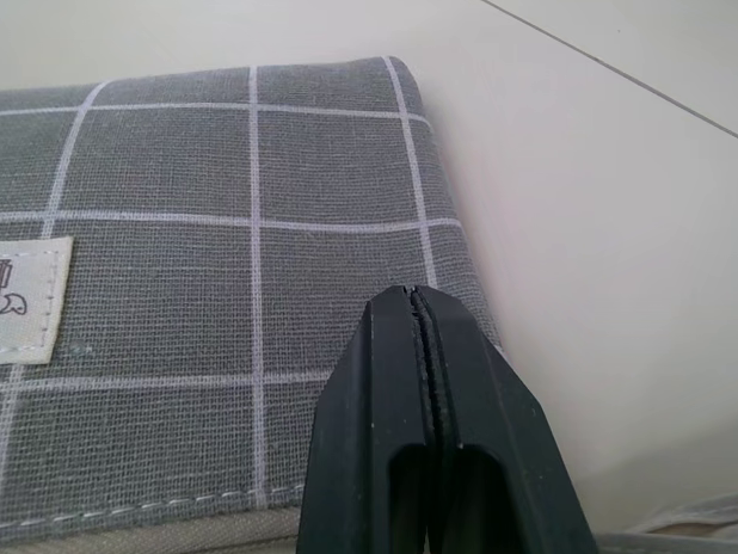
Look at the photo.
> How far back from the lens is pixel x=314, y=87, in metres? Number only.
0.134
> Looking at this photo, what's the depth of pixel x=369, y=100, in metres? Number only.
0.134
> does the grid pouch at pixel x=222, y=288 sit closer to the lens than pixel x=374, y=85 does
Yes.
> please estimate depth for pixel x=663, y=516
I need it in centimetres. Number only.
9.1
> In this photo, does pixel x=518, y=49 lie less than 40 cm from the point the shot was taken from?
Yes.
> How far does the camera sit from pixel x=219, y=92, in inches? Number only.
5.1
